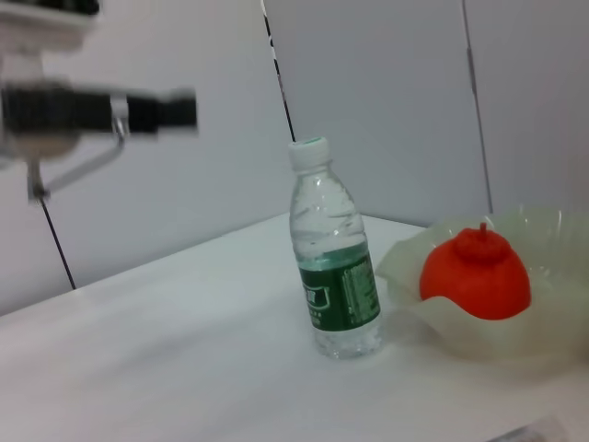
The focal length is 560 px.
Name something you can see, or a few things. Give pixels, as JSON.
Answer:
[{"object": "clear bottle", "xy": [333, 261]}]

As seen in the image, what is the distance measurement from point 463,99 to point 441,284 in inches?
9.66

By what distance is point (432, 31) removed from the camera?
0.611 m

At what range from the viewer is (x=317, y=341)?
46.8 centimetres

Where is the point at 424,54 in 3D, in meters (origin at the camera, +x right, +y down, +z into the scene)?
(0.139, -0.188, 0.631)

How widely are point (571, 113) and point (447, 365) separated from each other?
0.847ft

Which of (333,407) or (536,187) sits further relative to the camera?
(536,187)

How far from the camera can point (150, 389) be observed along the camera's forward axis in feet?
1.581

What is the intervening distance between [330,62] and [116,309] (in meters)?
0.440

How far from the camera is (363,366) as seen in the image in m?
0.440

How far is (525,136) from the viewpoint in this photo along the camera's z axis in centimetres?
55.3

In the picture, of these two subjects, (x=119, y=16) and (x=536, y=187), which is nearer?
(x=536, y=187)

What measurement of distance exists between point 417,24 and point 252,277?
352 millimetres

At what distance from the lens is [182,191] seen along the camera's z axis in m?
0.886

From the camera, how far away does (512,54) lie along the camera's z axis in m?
0.535

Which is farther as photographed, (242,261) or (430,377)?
(242,261)

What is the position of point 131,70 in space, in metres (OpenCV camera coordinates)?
(-0.249, -0.223, 0.824)

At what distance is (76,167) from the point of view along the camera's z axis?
32.02 inches
